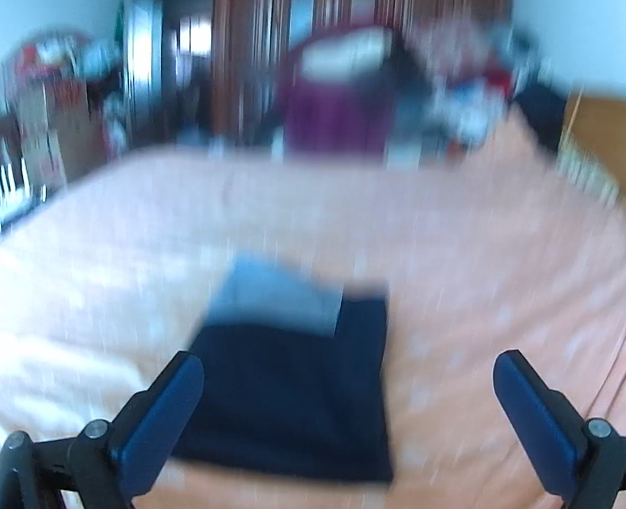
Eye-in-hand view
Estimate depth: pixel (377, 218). 86 centimeters.
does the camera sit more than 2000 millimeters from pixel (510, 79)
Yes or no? No.
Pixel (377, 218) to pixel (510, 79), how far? 126 centimeters.
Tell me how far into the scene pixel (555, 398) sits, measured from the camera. 7 centimeters.
